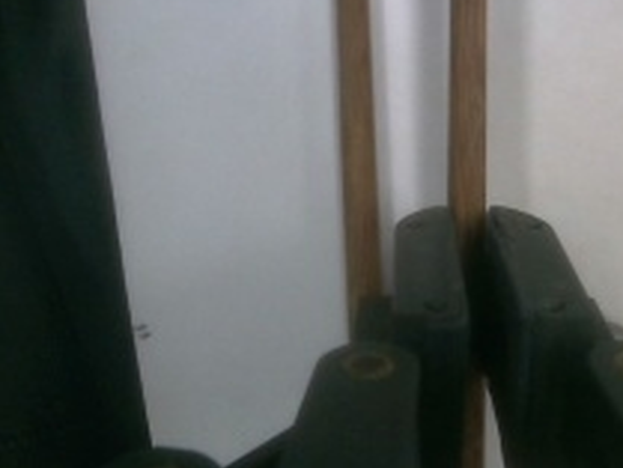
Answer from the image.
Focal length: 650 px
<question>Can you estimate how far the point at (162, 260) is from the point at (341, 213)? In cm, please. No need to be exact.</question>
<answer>Approximately 4 cm.</answer>
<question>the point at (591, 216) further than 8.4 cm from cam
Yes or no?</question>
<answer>Yes</answer>
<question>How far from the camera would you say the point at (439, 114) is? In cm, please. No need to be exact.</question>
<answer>12 cm from the camera.</answer>
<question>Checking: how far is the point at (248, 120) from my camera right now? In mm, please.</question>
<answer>Its depth is about 125 mm.</answer>
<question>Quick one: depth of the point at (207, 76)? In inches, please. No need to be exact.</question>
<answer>Looks like 5 in.</answer>
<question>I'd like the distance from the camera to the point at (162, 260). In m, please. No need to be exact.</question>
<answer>Roughly 0.13 m.</answer>
